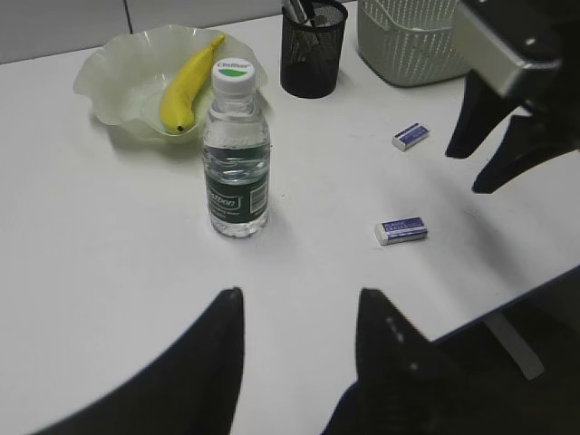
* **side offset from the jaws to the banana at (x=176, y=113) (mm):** left: 123
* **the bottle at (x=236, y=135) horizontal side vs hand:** left
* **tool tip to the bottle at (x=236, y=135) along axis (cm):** 24.0
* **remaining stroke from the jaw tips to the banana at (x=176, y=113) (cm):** 36.2
